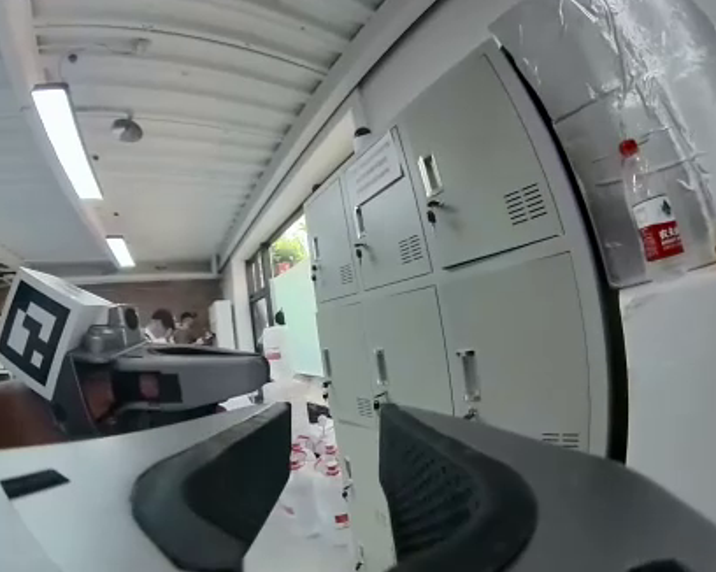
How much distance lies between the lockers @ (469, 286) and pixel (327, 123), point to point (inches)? 68.1
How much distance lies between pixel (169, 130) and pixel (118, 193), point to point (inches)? 48.1
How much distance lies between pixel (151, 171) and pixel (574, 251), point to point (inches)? 118.3
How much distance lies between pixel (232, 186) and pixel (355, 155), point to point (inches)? 95.9
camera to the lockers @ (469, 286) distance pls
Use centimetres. 54.2
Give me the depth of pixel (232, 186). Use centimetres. 268.2
